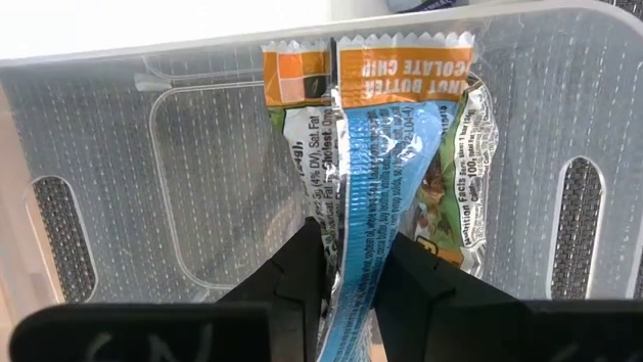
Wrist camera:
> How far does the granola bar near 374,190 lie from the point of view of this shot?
6.9 cm
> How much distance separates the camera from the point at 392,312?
8.1 cm
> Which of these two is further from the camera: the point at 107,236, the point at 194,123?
the point at 107,236
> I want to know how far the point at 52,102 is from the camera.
18.7 cm
